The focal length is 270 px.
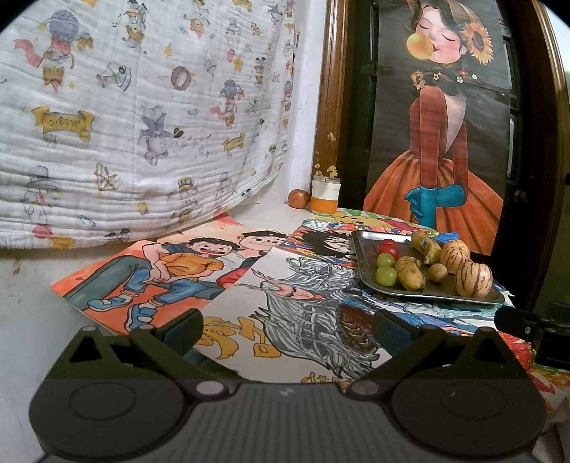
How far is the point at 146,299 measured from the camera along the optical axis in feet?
0.673

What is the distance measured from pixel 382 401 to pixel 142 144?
32.4 centimetres

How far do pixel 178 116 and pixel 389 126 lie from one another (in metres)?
0.864

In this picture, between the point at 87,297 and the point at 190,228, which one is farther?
the point at 190,228

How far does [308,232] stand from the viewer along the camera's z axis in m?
0.523

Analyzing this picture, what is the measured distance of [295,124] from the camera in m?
0.822

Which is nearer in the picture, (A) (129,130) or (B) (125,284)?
(B) (125,284)

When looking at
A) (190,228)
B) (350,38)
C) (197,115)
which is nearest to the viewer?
(197,115)

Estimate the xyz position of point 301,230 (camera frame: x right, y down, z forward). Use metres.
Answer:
(0.035, -0.003, 0.546)

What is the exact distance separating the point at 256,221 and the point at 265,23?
0.450m

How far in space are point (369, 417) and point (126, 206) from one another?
0.309 metres

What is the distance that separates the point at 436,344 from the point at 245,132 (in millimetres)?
482

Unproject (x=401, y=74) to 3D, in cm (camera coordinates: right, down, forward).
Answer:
(46.6, -64.5, 85.6)

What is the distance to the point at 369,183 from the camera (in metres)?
1.002

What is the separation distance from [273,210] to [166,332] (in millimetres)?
635

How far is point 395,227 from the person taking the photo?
0.675m

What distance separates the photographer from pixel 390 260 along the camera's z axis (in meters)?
0.354

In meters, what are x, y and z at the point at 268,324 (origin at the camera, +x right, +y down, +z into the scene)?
(-0.013, 0.069, 0.187)

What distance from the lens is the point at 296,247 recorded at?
415 mm

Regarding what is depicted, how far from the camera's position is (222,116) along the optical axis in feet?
1.303

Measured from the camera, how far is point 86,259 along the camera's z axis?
0.792 feet

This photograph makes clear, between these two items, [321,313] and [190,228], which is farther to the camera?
[190,228]

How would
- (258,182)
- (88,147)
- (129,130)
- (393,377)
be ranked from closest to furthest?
(393,377) < (88,147) < (129,130) < (258,182)
